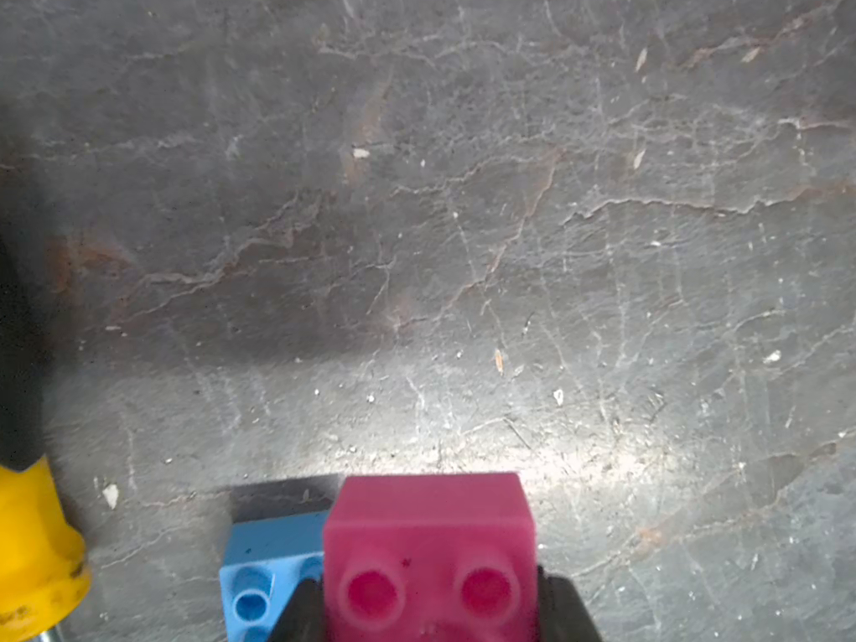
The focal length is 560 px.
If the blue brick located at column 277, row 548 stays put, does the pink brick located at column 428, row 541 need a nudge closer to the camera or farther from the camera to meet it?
farther
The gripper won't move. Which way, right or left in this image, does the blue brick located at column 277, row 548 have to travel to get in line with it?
right
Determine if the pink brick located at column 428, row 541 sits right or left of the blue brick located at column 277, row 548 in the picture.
right
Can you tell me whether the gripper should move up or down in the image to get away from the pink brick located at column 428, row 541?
down
